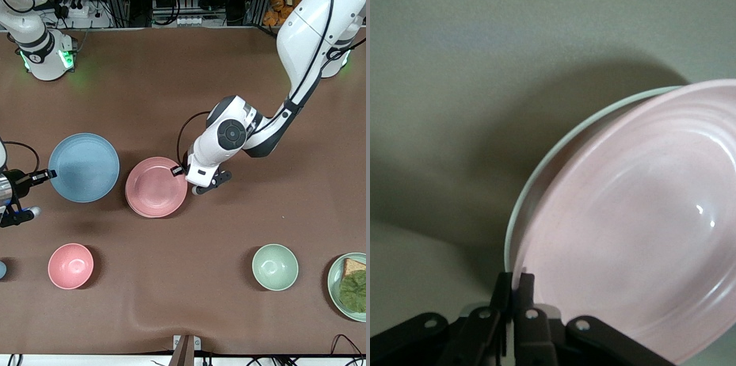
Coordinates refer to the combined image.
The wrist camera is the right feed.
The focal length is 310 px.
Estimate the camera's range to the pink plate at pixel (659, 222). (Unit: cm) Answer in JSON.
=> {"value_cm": 19.6}
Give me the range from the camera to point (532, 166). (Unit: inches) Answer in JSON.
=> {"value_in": 7.2}
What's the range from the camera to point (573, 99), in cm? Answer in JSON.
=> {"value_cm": 17.3}
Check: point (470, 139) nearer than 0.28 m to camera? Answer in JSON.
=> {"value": true}
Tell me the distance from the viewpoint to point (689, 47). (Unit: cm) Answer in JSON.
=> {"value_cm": 17.9}
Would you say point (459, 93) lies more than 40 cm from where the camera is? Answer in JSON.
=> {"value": false}
